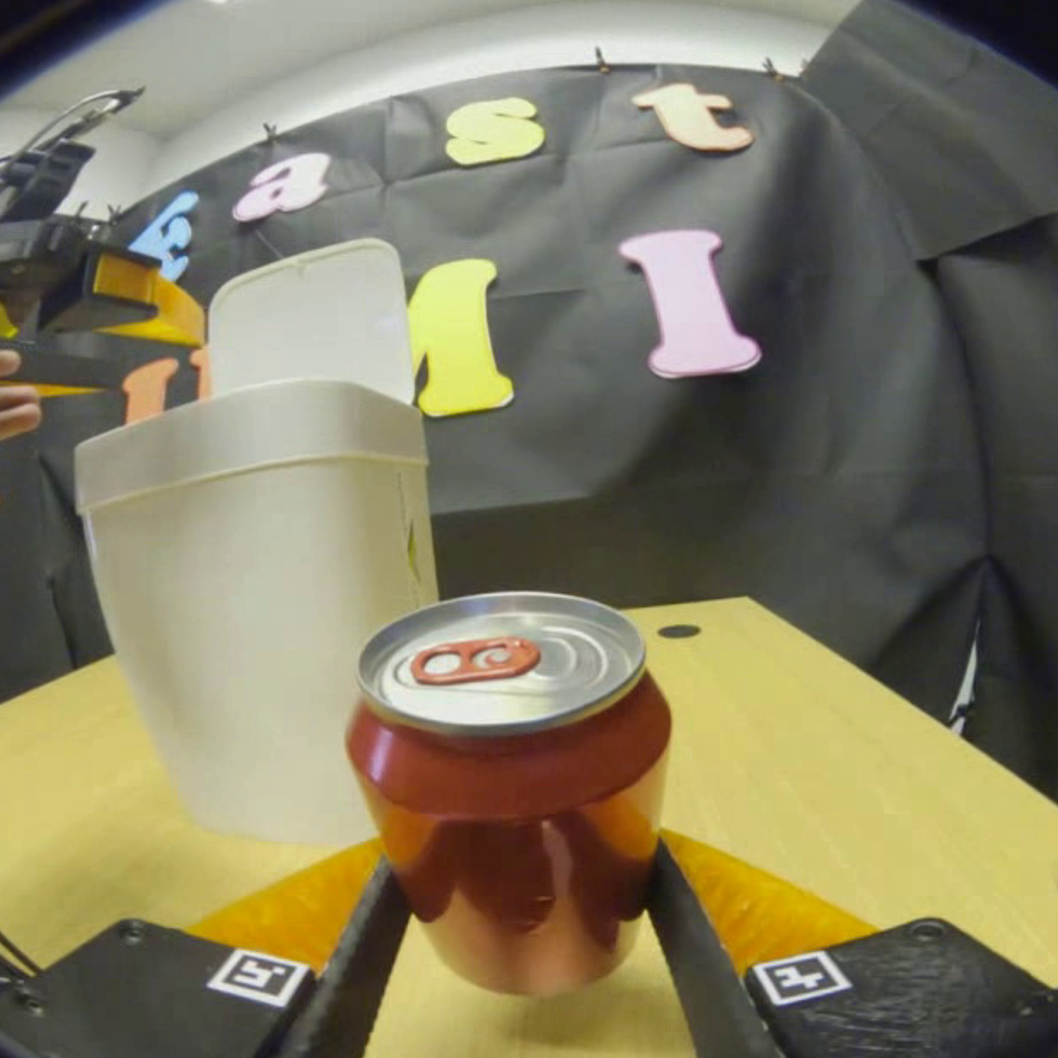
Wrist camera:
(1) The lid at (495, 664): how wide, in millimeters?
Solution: 51 millimeters
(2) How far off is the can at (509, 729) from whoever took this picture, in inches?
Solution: 3.1 inches
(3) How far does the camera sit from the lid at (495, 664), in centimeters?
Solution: 9.2 centimeters
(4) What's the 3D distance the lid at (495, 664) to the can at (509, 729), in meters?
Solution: 0.017 meters
